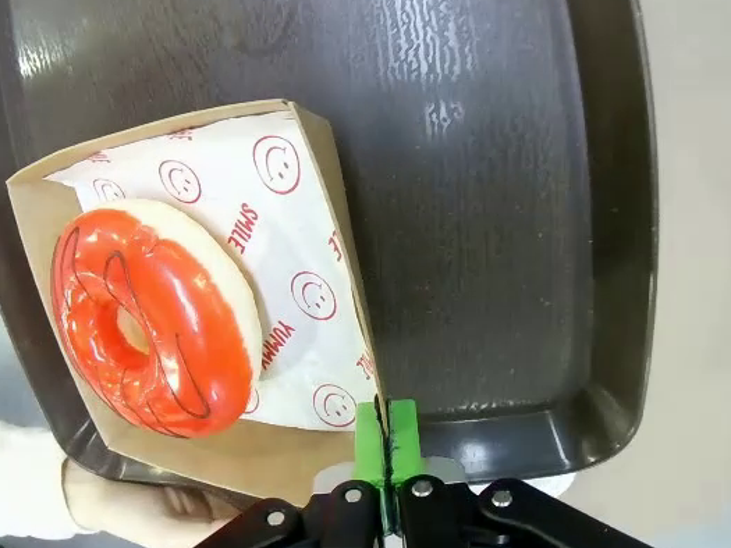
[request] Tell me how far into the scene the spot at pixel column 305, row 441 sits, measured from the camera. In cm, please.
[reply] 18.9
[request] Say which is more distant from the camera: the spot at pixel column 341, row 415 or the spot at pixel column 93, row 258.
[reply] spot at pixel column 341, row 415
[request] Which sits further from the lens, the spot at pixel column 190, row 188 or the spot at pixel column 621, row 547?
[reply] spot at pixel column 190, row 188
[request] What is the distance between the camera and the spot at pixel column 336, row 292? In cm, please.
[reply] 15.5
